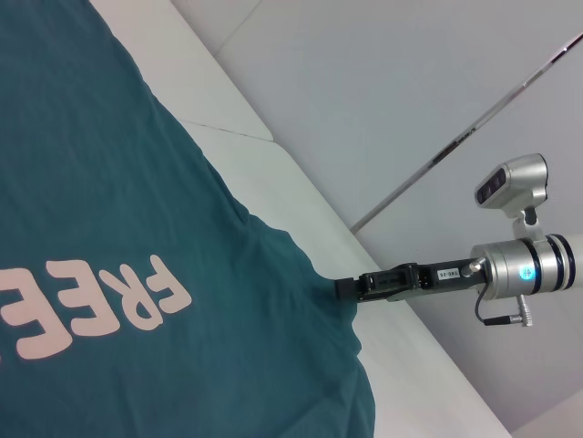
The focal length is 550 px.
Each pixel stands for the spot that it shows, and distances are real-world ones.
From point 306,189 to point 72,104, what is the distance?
1.346 ft

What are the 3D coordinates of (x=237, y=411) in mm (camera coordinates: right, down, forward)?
(-32, 125, 367)

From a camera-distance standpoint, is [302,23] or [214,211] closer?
[214,211]

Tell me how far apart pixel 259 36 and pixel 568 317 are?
0.610 m

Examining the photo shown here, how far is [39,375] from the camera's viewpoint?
0.277 m

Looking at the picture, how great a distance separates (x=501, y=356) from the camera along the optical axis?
0.775 m

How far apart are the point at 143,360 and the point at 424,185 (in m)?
0.561

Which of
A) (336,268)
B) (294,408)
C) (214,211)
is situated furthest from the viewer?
(336,268)

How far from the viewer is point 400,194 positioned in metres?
0.816

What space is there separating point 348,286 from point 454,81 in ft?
1.222

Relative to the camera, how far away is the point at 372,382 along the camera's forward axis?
1.791 ft

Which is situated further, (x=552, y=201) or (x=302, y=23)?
(x=302, y=23)

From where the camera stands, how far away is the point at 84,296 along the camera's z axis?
1.102 feet

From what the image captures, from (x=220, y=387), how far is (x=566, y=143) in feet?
1.878

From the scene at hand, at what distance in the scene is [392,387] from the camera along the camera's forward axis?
0.574 meters

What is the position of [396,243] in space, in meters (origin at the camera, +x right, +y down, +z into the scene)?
(0.165, 0.030, 0.824)

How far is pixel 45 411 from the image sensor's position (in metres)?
0.266

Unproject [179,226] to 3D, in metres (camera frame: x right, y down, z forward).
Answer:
(-0.090, 0.003, 0.471)

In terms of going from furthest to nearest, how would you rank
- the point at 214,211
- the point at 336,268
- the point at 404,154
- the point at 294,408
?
the point at 404,154
the point at 336,268
the point at 214,211
the point at 294,408

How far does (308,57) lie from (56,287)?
63.2 cm

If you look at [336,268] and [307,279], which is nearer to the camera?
[307,279]

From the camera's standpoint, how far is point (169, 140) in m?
0.556

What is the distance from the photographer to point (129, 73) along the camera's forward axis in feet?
1.948
